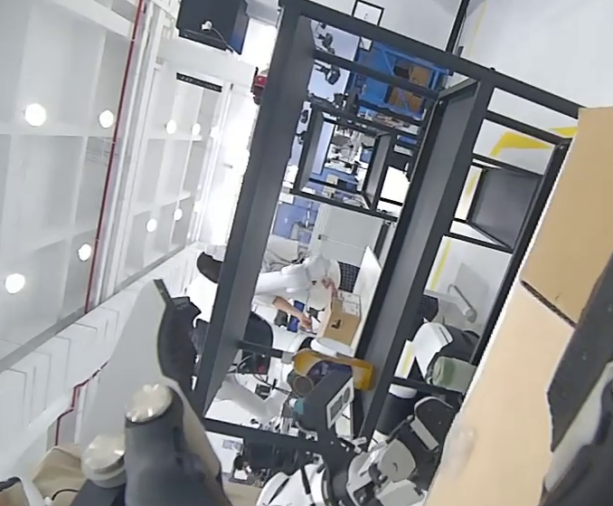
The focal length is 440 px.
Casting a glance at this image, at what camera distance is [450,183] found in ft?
2.394

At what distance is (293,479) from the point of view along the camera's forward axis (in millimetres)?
534

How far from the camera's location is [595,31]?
1.645 m

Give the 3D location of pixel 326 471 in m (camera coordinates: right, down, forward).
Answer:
(0.021, 0.235, 0.482)

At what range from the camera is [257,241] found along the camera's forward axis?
3.083ft

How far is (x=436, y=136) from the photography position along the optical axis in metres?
0.981

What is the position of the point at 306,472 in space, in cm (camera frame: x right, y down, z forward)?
(-0.1, 25.0, 51.5)

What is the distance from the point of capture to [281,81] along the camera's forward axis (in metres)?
0.743

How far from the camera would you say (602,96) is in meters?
1.498

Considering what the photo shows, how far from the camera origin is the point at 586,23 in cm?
173.2

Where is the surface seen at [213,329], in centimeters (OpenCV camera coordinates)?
(-15.8, 13.5, 80.8)

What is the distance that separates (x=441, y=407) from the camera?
462mm
